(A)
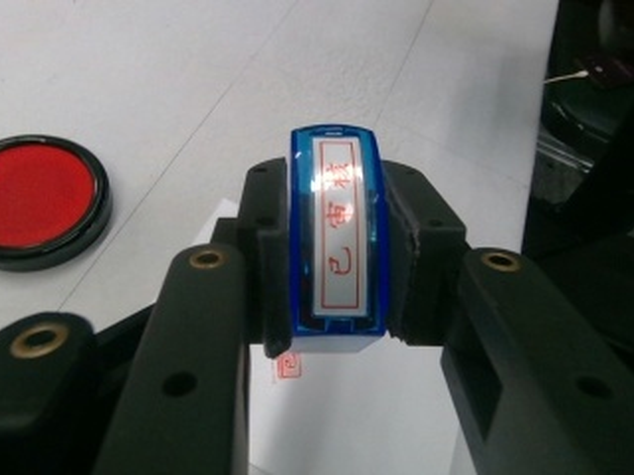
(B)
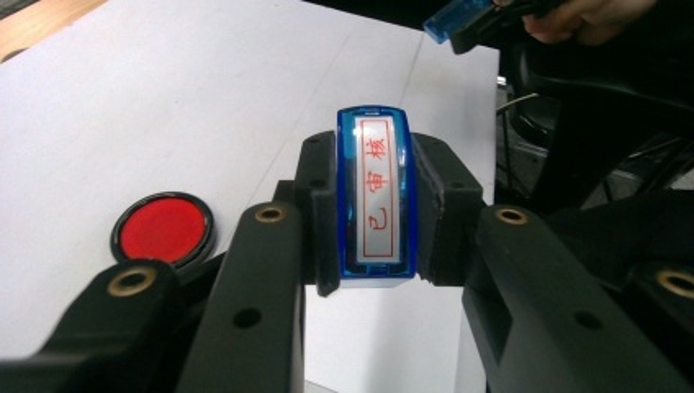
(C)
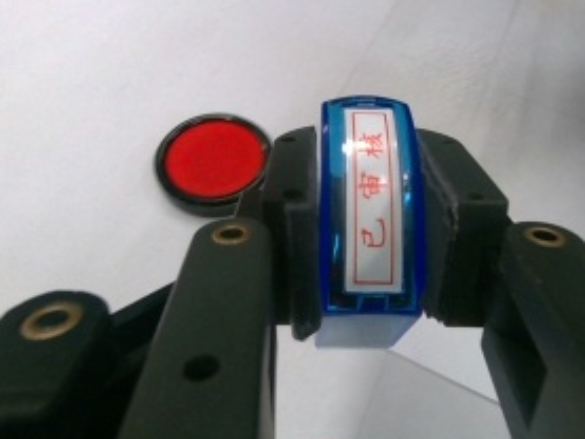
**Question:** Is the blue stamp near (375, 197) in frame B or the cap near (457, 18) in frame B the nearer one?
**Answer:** the blue stamp

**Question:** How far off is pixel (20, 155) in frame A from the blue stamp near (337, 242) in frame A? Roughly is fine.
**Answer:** 18 cm

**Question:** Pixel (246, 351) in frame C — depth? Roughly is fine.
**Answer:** 6 cm

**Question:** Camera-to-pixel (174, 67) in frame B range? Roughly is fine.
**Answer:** 38 cm

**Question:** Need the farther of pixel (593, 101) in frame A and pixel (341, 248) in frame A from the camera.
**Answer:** pixel (593, 101) in frame A

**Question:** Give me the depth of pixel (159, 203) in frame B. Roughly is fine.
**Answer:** 26 cm

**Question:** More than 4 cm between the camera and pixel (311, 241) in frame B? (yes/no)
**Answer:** yes

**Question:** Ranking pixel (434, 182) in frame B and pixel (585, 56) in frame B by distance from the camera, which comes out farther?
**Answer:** pixel (585, 56) in frame B

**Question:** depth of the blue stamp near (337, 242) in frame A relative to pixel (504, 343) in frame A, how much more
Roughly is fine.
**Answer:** 4 cm

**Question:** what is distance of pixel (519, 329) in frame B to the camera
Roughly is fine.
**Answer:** 6 cm

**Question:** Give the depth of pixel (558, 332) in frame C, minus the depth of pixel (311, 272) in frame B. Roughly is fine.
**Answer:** -3 cm

